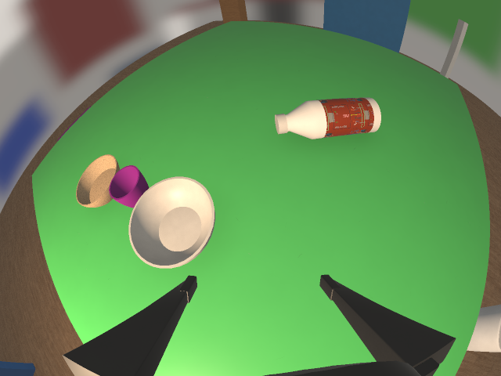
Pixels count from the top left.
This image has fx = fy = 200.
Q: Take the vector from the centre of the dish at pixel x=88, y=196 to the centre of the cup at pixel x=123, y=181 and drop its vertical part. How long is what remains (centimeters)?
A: 9.5
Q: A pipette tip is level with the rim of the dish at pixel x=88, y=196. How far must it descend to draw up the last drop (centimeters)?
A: 2.7
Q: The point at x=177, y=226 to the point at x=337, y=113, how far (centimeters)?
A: 27.2
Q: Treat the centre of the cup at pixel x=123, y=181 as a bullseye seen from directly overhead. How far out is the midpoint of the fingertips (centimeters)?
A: 23.2
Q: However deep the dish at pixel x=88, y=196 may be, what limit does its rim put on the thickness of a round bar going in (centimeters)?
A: 10.2
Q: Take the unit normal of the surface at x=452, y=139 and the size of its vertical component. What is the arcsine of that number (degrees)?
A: 90
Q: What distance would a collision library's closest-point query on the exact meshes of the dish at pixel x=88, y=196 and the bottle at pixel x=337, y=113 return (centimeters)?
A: 26.8
